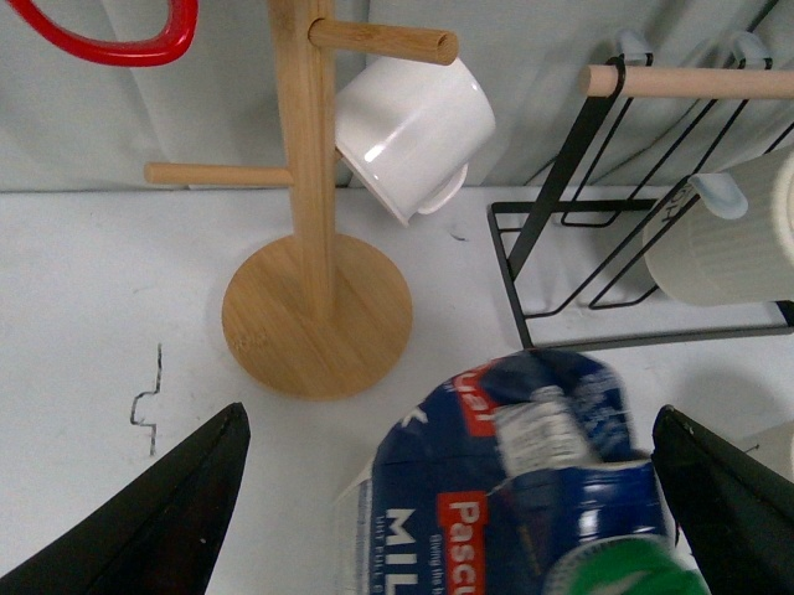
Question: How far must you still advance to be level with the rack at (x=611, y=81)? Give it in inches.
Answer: Projected onto the approach axis, the distance from the fingertips to the rack at (x=611, y=81) comes to 6.6 in.

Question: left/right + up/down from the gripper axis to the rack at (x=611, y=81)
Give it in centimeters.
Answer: In the tool frame, pointing the fingers straight at the rack at (x=611, y=81) calls for a shift of 8.9 cm to the right and 4.6 cm up.

